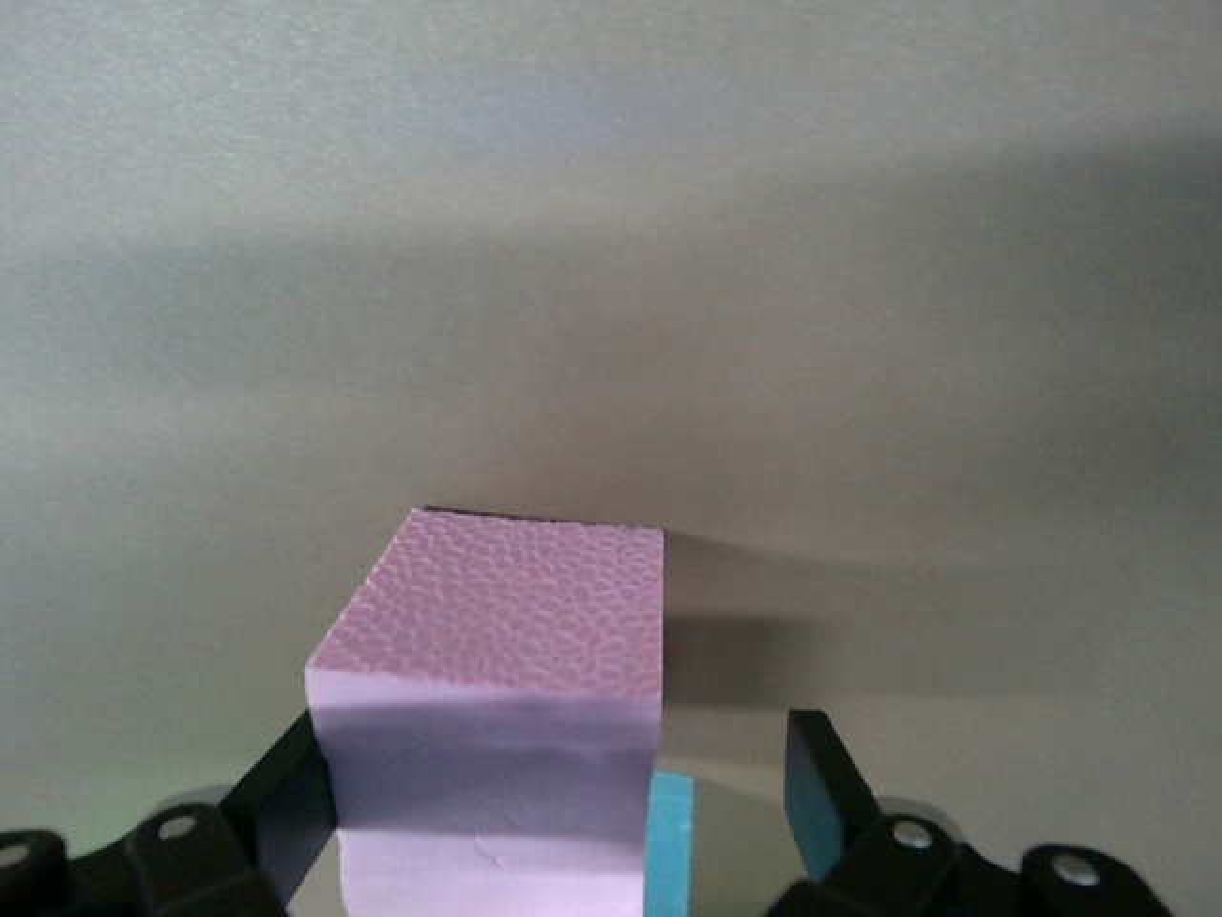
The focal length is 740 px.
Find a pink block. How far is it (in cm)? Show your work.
Location: (485, 679)
Opposite edges: (314, 713), (659, 713)
Apparent size = 659 - 314 = 345 px
True size ≈ 6.0 cm
Distance from the camera = focal length * true size / apparent size = 740 * 6.0 / 345 = 12.9 cm
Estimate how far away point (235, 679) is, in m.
0.205
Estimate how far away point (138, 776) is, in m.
0.226
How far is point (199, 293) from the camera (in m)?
0.160
